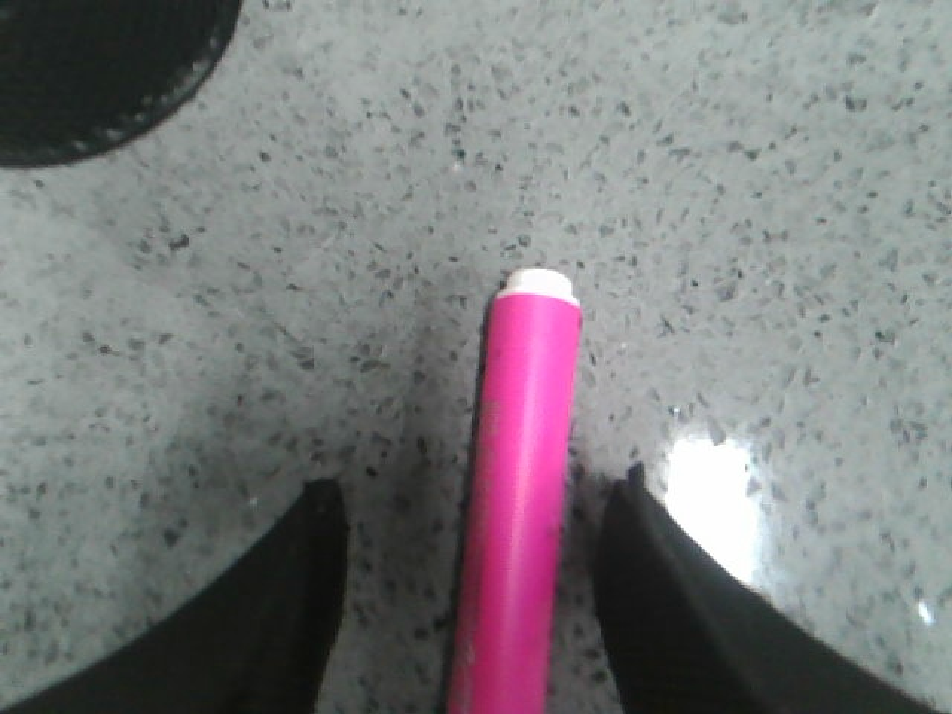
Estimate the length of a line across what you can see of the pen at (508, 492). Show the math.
Real size ≈ 1.6 cm
Endpoints: (472, 489), (564, 498)
Size in pixels = √((564 - 472)² + (498 - 489)²) = 92 px
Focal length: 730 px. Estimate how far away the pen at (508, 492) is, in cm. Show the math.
Distance from the camera = focal length · real size / size in pixels = 730 · 1.6 / 92 = 12.7 cm
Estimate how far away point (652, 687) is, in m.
0.09
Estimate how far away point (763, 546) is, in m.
0.13
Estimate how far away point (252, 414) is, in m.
0.14
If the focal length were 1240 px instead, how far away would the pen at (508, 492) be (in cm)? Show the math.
Distance from the camera = focal length · real size / size in pixels = 1240 · 1.6 / 92 = 21.6 cm
